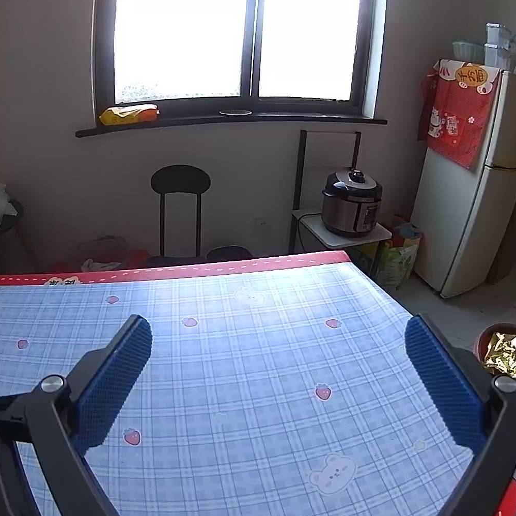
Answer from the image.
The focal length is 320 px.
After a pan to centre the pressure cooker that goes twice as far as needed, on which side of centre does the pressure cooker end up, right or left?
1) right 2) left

2) left

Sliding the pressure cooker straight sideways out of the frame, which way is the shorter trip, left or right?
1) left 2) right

2) right

